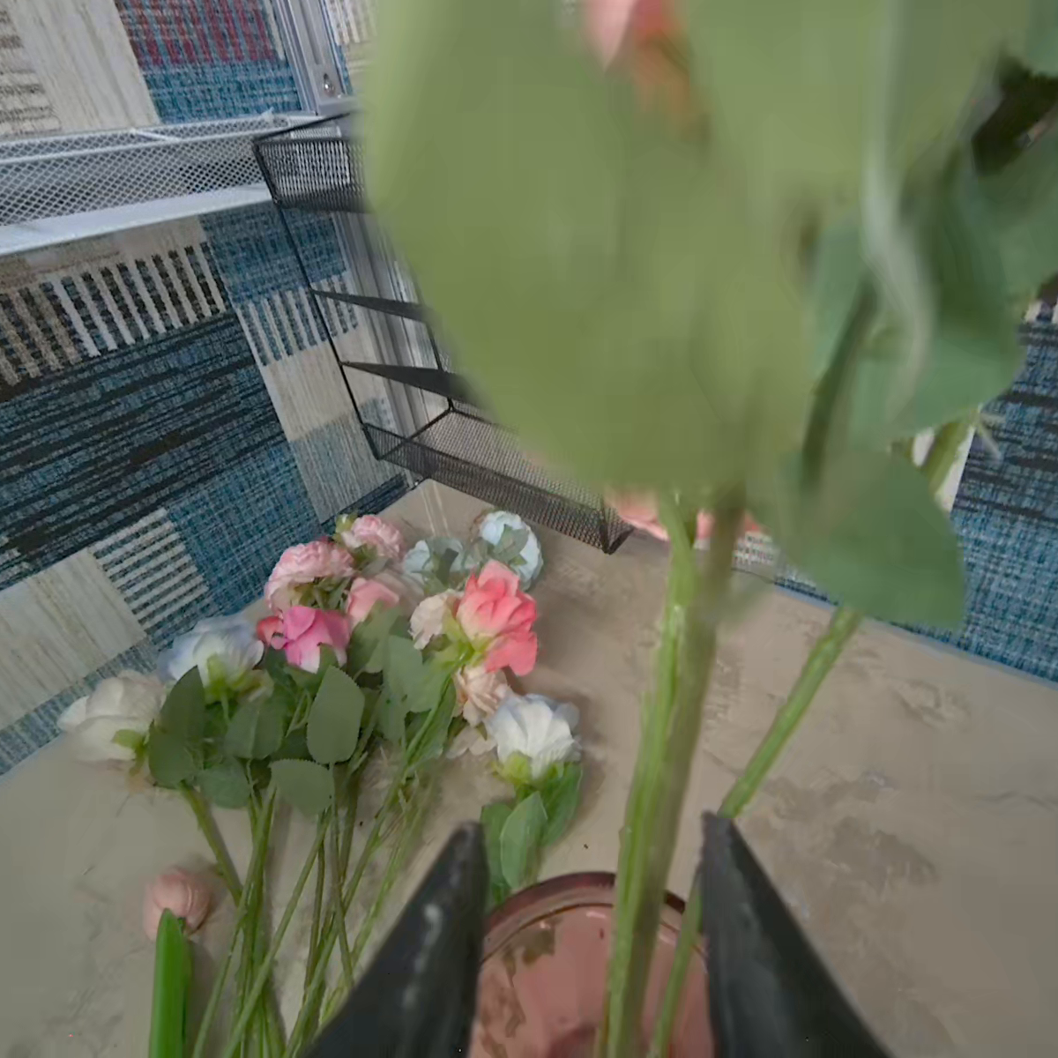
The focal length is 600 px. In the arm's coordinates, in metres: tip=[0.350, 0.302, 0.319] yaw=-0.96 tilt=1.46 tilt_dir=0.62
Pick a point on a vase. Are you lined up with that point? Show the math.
Vase: pixel (547, 927)
Going straight down, the gripper lands: below the picture
Error right in the picture ≈ -0.019 m
Error up in the picture ≈ 0.033 m
Picture right, in the arm's axes = (cos(yaw), sin(yaw)) = (cos(-0.96), sin(-0.96)) = (0.574, -0.819)
Picture up, in the arm's axes = (-sin(yaw), cos(yaw)) = (0.819, 0.574)
Move = error right × picture right + error up × picture up = -0.019 × (0.574, -0.819) + 0.033 × (0.819, 0.574) = (0.016, 0.035) m
Goal = tip + move = (0.350, 0.302) + (0.016, 0.035) = (0.366, 0.337) m
Length of the move = √(0.016² + 0.035²) = 0.038 m
Lined up (within 0.02 m)? 0.038 ≥ 0.02, so no
